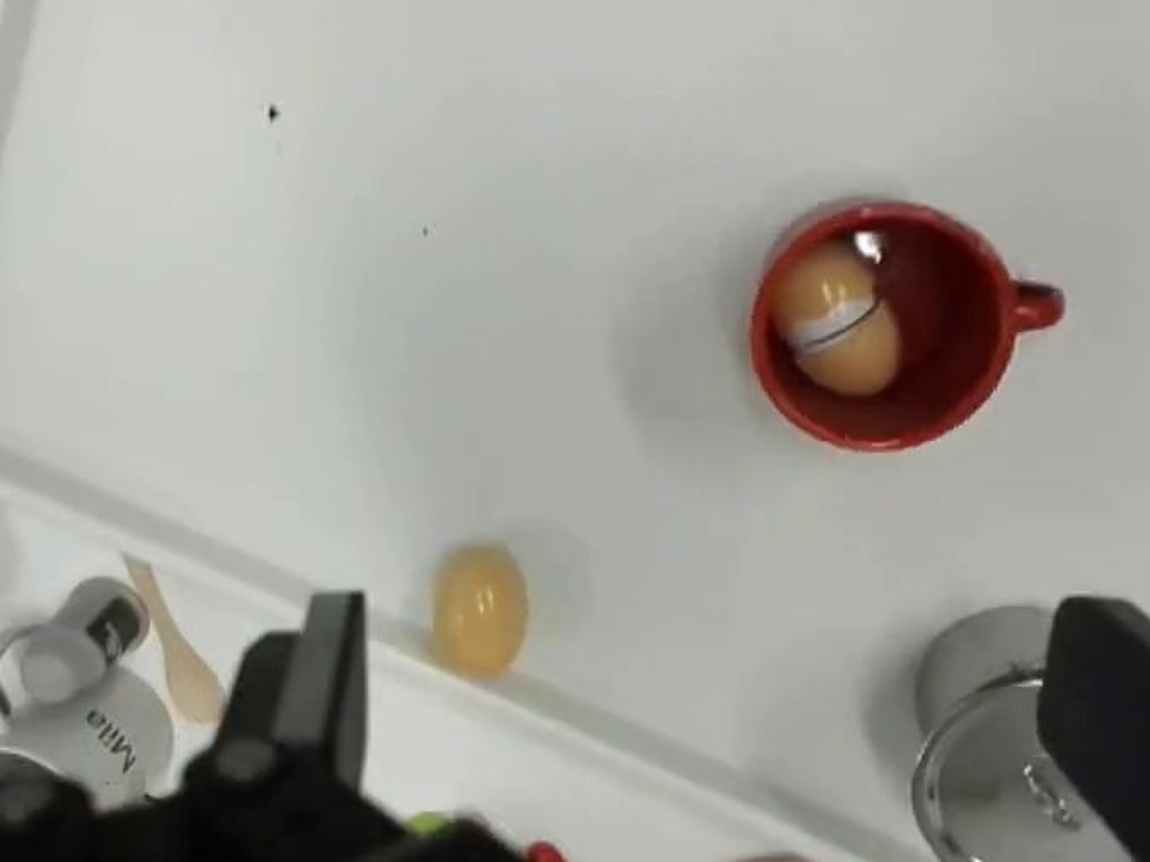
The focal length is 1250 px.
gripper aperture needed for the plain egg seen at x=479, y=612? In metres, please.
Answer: about 0.046 m
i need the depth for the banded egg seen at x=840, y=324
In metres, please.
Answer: about 0.486 m
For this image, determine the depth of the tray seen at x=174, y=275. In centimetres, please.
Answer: about 59.2 cm
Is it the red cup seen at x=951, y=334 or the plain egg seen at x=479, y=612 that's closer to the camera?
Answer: the red cup
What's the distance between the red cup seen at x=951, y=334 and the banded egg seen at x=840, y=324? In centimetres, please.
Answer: about 4.2 cm
